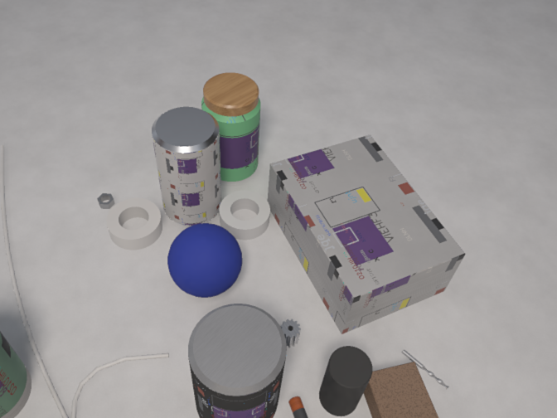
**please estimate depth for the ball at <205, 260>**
In this image, the depth of the ball at <205, 260> is roughly 50.6 cm.

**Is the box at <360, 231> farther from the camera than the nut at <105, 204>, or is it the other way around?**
Of the box at <360, 231> and the nut at <105, 204>, the one farther from the camera is the nut.

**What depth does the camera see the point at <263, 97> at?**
The point at <263, 97> sits 76.2 cm from the camera.

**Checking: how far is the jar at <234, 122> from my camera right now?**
Along the camera's viewing axis, the jar at <234, 122> is 58.0 cm out.

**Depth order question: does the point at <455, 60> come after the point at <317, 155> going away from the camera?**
Yep

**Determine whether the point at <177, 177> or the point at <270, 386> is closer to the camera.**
The nearer to the camera, of the point at <177, 177> and the point at <270, 386>, is the point at <270, 386>.

